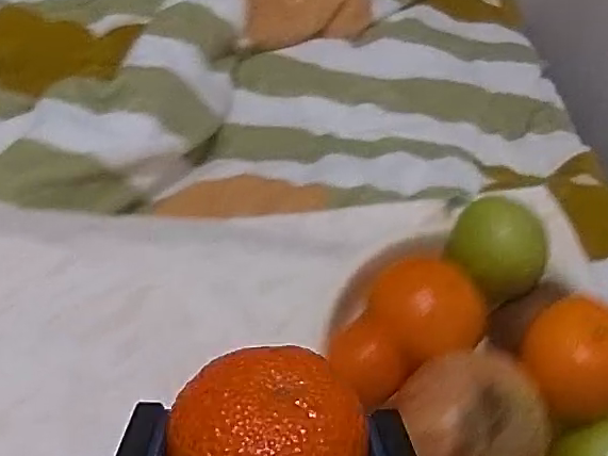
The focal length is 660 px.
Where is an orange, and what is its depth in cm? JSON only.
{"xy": [264, 434], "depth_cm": 10.1}
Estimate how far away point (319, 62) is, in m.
0.815
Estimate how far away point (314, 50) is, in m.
0.829
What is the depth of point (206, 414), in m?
0.104
